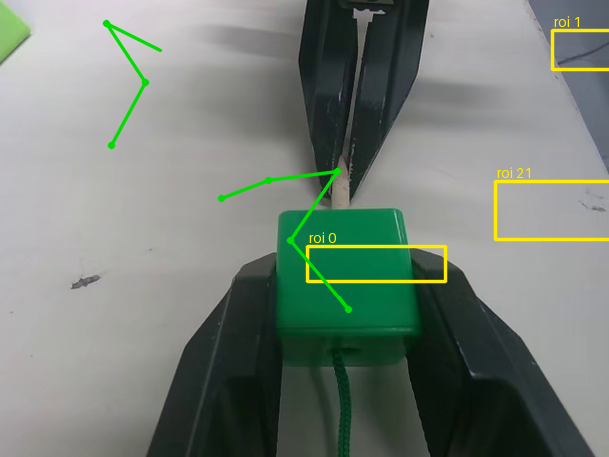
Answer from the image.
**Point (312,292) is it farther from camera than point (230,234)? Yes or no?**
no

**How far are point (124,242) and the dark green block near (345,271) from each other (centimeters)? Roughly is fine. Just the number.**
7

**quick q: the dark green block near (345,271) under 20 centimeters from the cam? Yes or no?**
yes

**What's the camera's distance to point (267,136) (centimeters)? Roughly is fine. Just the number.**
13

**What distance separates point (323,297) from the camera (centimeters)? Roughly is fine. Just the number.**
7

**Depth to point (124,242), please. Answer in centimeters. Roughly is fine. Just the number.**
11

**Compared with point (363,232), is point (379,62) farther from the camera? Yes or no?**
yes

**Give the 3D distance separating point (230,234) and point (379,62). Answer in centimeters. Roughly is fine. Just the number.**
7

